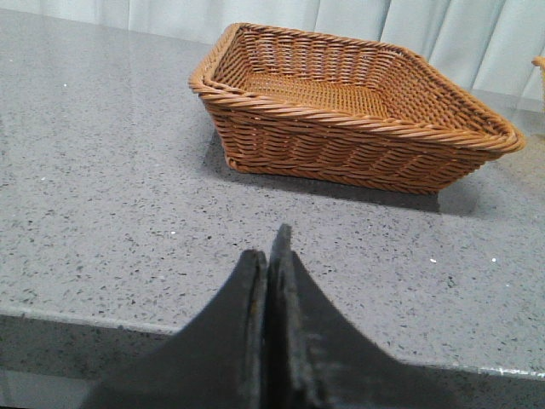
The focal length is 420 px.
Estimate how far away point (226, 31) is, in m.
0.490
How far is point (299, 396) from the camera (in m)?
0.060
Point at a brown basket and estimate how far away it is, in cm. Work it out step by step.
Position in the image: (340, 140)
Edges: (193, 91), (521, 132)
Size in the image = √((521 − 193)² + (132 − 91)²) = 331 px
True size ≈ 23.3 cm
Depth = focal length × true size ÷ size in the image = 420 × 23.3 ÷ 331 = 29.6 cm
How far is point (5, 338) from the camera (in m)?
0.181
